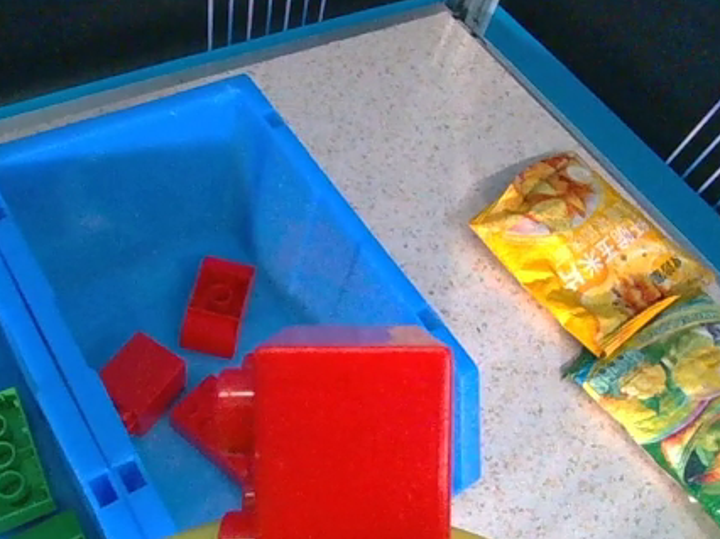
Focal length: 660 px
Which side of centre would the green lego located at (5, 472) appear on in a copy of this photo wrongly mirrored left-to-right once, left or right?
Answer: Right
If the red lego located at (223, 284) tows the green lego located at (5, 472) behind it, which way is the pair heading in the image, right or left?
Answer: Right
